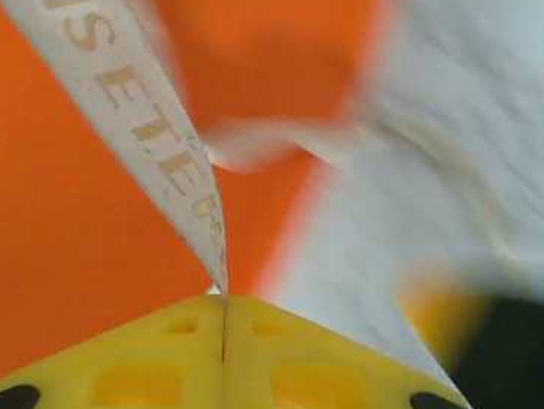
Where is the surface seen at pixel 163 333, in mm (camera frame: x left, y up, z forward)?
(15, -17, 79)

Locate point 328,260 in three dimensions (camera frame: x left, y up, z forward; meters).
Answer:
(-0.034, -0.034, 0.372)

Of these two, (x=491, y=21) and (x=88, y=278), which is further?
(x=491, y=21)

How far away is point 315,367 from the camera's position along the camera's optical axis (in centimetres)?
7.4

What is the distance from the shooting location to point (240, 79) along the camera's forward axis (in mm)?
289

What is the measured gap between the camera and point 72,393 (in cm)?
6.5

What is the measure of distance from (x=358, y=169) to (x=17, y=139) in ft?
0.735

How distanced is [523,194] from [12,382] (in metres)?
0.514

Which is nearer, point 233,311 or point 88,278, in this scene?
point 233,311

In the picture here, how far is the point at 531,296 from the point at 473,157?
0.863ft

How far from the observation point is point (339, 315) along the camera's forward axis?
38.1 centimetres

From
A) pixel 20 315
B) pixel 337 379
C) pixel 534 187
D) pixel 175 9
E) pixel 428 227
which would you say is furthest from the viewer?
pixel 534 187

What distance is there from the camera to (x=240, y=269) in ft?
0.993

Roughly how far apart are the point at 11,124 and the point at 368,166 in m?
0.237

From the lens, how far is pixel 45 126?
0.232 metres

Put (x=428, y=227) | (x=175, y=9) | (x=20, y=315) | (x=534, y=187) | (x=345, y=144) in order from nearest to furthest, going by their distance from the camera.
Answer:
(x=20, y=315), (x=175, y=9), (x=345, y=144), (x=428, y=227), (x=534, y=187)

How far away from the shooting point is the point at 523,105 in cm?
51.2

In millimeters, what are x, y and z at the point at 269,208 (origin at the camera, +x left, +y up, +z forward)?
(2, -1, 311)

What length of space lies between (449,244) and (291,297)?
158 millimetres

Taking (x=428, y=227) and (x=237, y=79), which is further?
(x=428, y=227)

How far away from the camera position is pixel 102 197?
251 millimetres

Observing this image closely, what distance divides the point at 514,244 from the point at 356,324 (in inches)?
7.72

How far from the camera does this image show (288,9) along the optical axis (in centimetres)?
30.3
